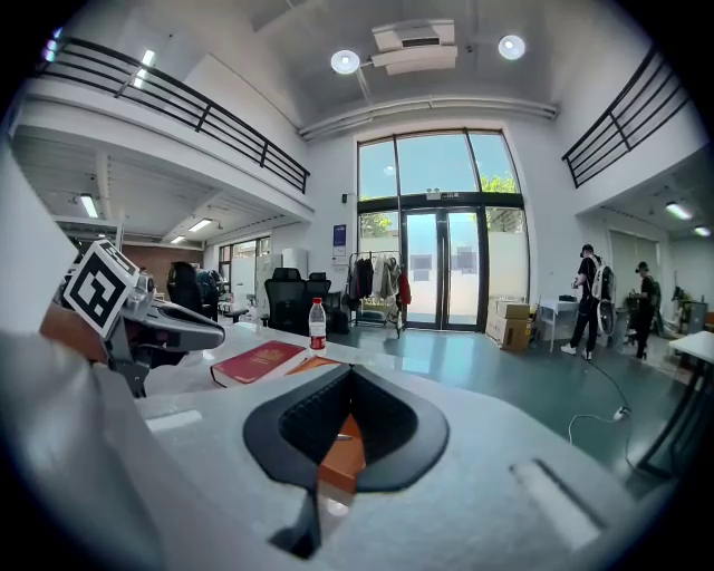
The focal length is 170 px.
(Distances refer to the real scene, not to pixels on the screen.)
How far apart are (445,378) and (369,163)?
4352 millimetres

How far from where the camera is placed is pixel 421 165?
10.161 feet

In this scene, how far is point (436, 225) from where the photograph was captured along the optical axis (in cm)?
304.0

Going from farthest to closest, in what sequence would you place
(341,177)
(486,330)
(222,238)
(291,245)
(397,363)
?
(222,238) > (291,245) > (341,177) > (486,330) > (397,363)

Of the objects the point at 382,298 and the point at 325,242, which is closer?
the point at 382,298

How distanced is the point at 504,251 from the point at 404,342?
261.0 centimetres

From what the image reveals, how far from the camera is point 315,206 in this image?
371.4cm

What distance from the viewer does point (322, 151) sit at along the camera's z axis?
11.961 ft

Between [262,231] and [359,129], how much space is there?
147.10 inches

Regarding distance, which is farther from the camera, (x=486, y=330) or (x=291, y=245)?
(x=291, y=245)

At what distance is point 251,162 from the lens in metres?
2.13

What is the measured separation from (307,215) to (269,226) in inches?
54.09

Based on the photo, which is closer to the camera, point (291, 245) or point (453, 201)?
point (453, 201)

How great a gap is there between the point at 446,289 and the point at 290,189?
363.8 cm

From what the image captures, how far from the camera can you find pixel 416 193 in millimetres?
3148

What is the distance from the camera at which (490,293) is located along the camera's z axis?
2687 mm

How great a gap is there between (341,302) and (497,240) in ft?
10.97

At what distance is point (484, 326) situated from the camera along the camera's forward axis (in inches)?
105.54

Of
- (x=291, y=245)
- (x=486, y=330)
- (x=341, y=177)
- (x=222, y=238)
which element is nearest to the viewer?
(x=486, y=330)

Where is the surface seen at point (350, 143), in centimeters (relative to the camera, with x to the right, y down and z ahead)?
(-8.5, -333.8, 339.0)

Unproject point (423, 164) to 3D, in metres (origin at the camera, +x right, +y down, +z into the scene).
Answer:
(1.496, -2.547, 3.077)

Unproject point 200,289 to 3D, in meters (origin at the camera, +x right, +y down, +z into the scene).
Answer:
(-1.125, 0.056, 0.977)

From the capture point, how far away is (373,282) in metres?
3.01
